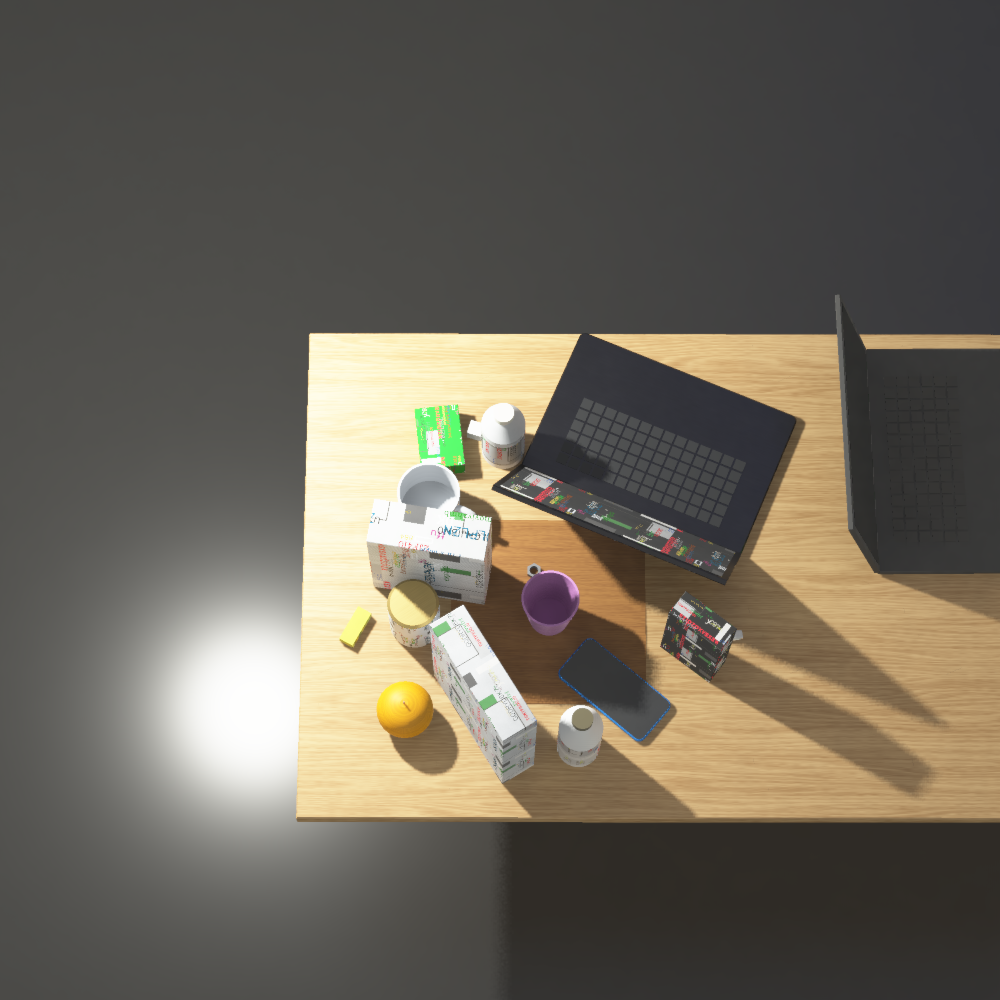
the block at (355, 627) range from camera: 3.5 metres
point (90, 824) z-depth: 4.2 metres
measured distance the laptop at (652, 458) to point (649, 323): 1.0 metres
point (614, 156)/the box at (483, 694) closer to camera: the box at (483, 694)
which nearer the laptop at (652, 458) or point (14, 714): the laptop at (652, 458)
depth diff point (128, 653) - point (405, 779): 0.9 metres
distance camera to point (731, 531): 3.5 metres
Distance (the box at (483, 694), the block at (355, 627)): 0.4 metres
